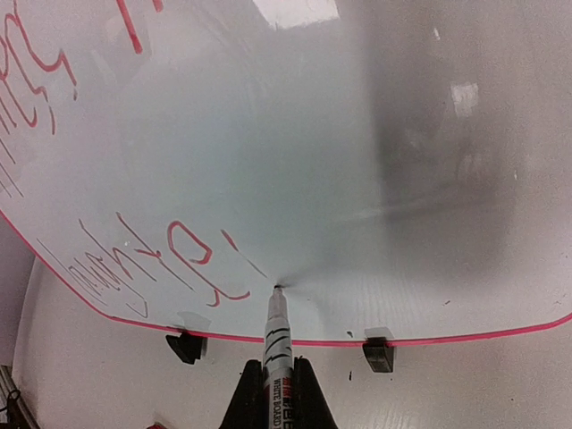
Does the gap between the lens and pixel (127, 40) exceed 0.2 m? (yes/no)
no
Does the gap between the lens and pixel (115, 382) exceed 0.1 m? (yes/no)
yes
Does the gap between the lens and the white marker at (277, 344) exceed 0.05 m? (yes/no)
yes
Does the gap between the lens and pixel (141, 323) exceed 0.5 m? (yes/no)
no
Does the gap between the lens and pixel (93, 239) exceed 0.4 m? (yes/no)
no
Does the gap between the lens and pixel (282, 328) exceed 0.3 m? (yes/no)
no
